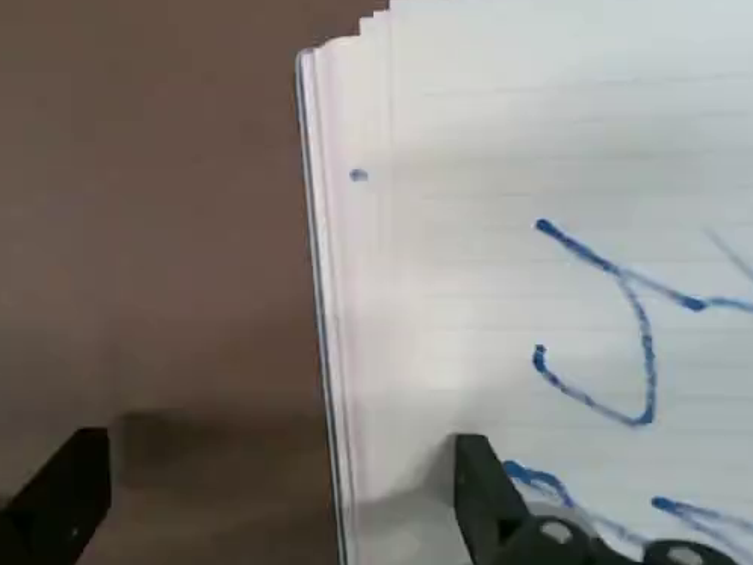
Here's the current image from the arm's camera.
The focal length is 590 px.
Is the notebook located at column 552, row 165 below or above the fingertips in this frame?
Above.
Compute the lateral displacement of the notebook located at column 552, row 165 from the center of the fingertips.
Right 64 millimeters.
